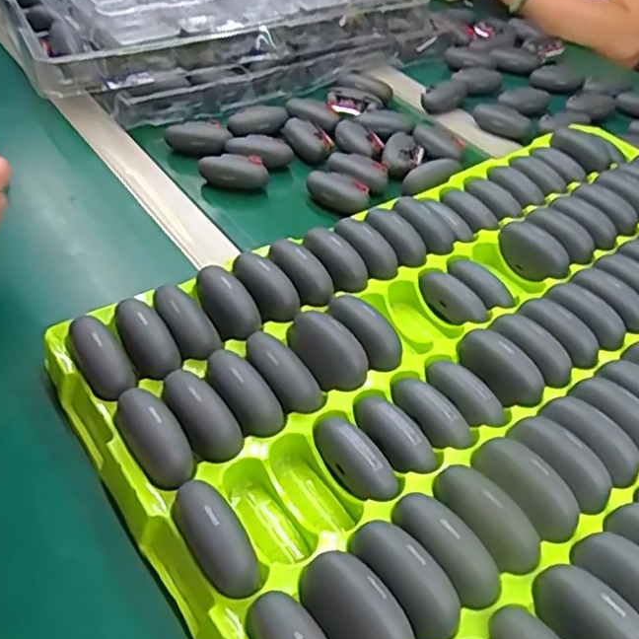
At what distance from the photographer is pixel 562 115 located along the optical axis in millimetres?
703

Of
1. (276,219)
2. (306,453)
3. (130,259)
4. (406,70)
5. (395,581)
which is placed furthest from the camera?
(406,70)

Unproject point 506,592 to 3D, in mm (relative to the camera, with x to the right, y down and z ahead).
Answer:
(97, 141, 331)

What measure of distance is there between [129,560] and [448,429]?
0.199 m

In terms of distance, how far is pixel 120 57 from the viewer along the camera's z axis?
0.680 m

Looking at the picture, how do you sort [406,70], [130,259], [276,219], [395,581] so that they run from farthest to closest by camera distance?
[406,70]
[276,219]
[130,259]
[395,581]

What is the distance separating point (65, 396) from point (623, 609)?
34.4cm

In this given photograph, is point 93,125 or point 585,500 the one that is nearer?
point 585,500

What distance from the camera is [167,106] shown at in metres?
0.707

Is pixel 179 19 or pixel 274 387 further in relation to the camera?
pixel 179 19

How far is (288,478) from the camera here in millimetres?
409

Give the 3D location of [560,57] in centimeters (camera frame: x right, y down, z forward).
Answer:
(30.7, -33.2, 82.9)

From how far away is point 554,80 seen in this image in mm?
780

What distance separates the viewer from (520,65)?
0.807 m

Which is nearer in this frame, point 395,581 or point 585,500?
point 395,581

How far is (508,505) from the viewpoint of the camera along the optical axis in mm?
346

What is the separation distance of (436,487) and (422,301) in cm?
18.1

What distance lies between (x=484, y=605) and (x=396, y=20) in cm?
67.9

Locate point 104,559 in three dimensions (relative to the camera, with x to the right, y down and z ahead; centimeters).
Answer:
(-11.7, 13.1, 36.3)

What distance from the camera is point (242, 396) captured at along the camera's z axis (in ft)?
1.330

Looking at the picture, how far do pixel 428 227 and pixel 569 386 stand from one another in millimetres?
179

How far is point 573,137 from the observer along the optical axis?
2.128 ft

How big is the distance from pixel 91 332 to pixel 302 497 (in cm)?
16.7
